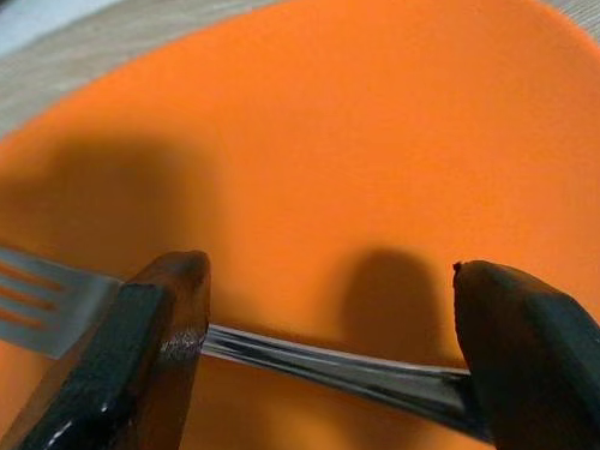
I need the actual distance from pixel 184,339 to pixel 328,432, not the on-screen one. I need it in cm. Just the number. 4.5
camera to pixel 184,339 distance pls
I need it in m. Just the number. 0.077
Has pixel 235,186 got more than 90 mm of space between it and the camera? yes
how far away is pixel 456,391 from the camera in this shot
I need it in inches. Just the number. 3.9
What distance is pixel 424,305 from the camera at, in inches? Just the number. 4.5
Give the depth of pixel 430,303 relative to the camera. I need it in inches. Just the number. 4.5
